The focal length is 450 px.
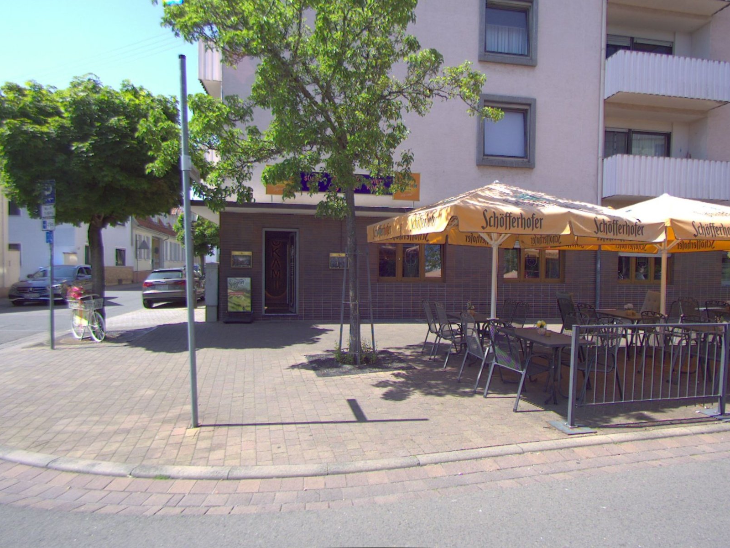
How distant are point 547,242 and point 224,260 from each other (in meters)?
7.88

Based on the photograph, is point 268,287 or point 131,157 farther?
point 268,287

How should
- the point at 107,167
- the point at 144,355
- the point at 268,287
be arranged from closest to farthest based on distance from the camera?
1. the point at 144,355
2. the point at 107,167
3. the point at 268,287

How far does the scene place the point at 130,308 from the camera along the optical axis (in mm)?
15526

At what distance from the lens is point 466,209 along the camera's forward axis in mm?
4708

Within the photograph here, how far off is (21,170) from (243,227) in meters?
4.60

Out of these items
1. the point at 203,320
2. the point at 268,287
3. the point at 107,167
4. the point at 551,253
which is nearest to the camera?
the point at 107,167

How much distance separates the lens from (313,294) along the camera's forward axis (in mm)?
12055

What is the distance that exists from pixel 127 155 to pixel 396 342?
19.5 ft

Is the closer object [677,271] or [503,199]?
[503,199]

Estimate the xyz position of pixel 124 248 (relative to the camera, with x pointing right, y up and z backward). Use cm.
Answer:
(-1798, 186, -3439)

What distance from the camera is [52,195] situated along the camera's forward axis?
8331mm

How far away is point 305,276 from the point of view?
39.4 feet

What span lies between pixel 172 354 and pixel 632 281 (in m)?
13.0

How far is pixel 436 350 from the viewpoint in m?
7.90

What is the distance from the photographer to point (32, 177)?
8.49 m

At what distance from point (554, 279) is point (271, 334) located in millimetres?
8491

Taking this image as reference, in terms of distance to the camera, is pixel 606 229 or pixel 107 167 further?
pixel 107 167

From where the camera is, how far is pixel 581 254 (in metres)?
13.2

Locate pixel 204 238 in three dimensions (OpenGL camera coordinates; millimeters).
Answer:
(-7330, 1546, -20909)

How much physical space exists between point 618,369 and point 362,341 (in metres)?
4.20

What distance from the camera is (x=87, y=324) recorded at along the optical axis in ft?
31.0

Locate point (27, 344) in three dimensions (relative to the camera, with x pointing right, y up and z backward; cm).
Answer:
(-634, -128, -868)
